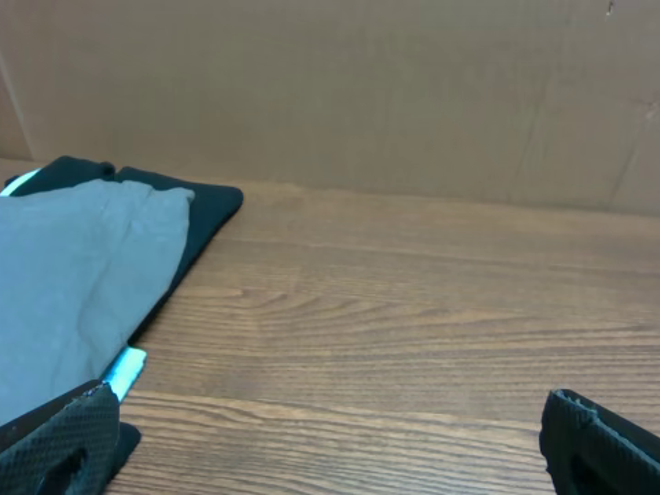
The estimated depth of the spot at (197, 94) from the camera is 0.557m.
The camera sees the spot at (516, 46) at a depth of 0.513m.
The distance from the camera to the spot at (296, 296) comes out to 0.401m.
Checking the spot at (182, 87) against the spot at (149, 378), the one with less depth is the spot at (149, 378).
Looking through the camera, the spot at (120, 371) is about 0.297m away.
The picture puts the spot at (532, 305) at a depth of 0.415m.
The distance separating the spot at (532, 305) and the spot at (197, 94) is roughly 0.455m.
